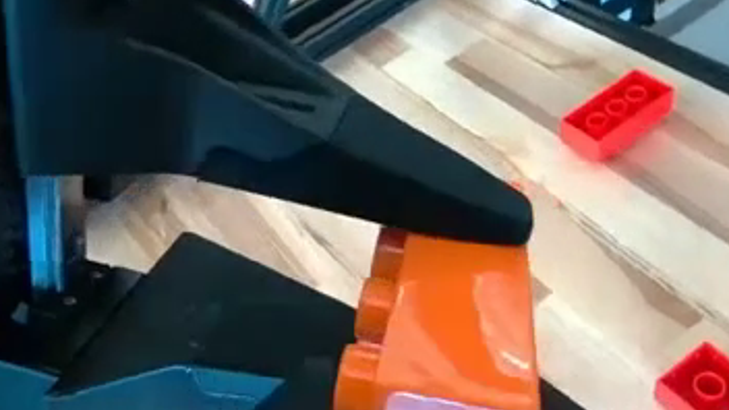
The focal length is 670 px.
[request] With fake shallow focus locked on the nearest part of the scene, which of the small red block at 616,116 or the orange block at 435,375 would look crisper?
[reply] the orange block
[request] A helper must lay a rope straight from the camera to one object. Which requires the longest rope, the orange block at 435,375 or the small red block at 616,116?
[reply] the small red block
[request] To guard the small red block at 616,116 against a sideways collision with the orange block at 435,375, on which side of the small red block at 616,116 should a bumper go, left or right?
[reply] left
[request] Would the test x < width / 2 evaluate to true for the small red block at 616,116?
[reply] no
